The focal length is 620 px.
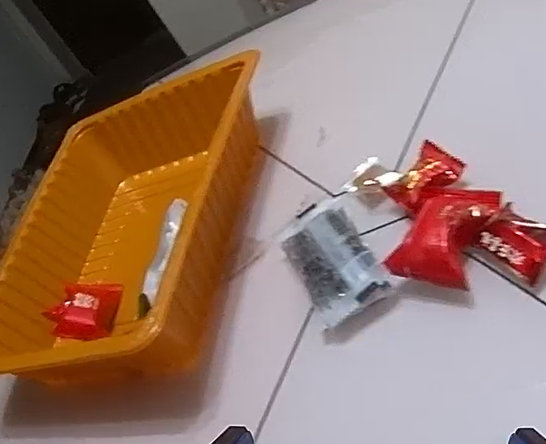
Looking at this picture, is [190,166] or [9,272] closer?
[9,272]

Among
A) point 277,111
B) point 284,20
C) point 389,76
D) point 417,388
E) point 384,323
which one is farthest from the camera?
point 284,20

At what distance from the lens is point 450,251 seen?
307 mm

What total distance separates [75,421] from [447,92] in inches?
14.34

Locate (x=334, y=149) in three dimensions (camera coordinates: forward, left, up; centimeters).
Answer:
(46.5, -4.6, 5.5)

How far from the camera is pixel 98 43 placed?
3.216 m

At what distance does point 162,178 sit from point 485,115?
29.4 cm

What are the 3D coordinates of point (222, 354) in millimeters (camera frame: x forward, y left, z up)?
(382, 32, -82)

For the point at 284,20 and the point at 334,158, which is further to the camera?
the point at 284,20

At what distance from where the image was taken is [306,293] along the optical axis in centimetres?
38.0

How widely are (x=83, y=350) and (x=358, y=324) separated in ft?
0.523

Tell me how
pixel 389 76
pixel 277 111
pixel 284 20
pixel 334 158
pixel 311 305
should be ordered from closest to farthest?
pixel 311 305
pixel 334 158
pixel 389 76
pixel 277 111
pixel 284 20

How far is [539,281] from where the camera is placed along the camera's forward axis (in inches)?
11.79

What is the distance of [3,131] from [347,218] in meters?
2.701

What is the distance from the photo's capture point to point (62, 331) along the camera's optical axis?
1.400 ft

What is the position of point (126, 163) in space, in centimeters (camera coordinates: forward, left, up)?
(58.5, 14.1, 5.8)

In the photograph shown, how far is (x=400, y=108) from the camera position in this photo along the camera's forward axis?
0.458 meters

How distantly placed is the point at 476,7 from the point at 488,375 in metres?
0.363

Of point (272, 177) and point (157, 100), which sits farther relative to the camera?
point (157, 100)

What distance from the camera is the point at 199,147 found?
1.805ft

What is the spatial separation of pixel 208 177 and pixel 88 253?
7.82 inches

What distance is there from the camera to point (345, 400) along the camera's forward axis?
1.030 feet

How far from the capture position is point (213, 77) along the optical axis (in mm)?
506
